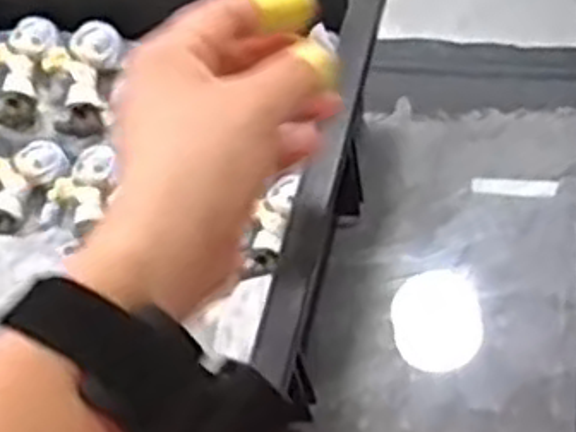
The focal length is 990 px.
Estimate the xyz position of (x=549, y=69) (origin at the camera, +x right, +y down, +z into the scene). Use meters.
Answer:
(0.164, -0.093, 0.617)

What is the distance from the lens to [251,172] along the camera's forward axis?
34.7 cm

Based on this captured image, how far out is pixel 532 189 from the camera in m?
0.555

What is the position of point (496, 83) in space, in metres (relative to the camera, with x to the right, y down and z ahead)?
(0.132, -0.085, 0.629)

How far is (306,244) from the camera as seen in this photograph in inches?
18.08

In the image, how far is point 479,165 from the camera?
575 mm

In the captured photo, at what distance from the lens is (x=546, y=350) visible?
49.9 centimetres

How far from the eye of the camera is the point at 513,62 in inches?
24.74

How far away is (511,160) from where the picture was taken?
57.1cm

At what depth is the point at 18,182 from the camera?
590mm

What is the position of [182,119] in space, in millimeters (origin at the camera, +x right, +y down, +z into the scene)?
(-32, -31, 343)

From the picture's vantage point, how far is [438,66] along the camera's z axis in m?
0.642

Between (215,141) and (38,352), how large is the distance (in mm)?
86
